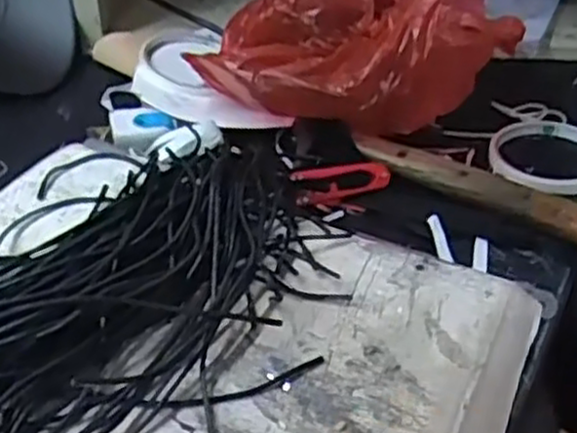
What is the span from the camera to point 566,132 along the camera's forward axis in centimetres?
58.3

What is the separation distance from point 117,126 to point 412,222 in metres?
0.220

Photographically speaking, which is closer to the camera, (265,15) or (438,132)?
(438,132)

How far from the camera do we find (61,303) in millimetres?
343

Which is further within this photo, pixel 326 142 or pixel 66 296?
pixel 326 142

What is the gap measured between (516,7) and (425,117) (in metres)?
0.250

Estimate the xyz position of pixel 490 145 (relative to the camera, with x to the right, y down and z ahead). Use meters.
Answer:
(0.148, -0.051, 0.563)

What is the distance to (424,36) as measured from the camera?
0.483m

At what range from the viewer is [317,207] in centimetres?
50.2

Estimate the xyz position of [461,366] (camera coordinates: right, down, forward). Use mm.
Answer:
(85, 73, 368)

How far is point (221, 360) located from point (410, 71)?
22.7 centimetres

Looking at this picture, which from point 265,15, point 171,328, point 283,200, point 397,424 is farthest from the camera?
point 265,15

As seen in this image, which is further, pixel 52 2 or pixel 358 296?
pixel 52 2

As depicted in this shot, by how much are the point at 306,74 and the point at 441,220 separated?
128 mm

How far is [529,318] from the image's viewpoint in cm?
41.1

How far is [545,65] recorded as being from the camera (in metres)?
0.683

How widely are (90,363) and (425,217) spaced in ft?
0.766

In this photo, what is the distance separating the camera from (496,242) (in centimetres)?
48.1

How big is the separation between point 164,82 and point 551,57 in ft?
1.105

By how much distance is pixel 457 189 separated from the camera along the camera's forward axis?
0.502m

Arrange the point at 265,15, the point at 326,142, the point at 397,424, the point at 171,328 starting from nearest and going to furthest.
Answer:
the point at 397,424
the point at 171,328
the point at 326,142
the point at 265,15

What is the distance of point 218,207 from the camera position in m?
0.418

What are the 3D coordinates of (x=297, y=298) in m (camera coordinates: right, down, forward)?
(0.005, 0.043, 0.401)
